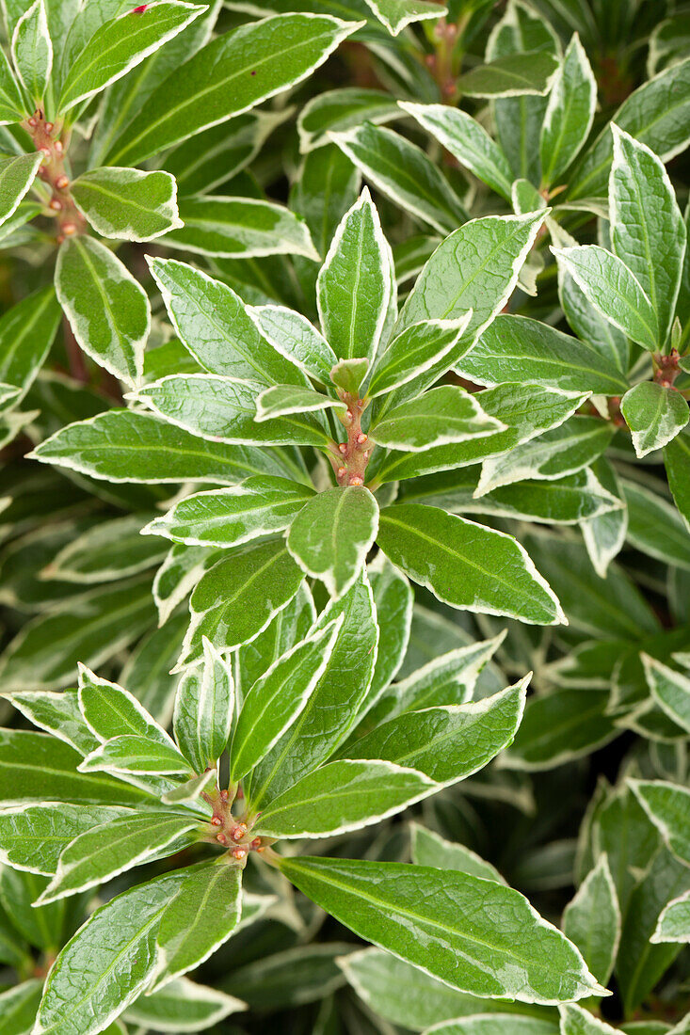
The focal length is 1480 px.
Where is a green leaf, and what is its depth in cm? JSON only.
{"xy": [448, 928], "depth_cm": 25.2}
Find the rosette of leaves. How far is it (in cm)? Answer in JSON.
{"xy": [352, 462], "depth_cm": 27.1}
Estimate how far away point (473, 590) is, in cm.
25.5
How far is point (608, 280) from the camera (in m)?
0.268
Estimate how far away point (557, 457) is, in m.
0.284
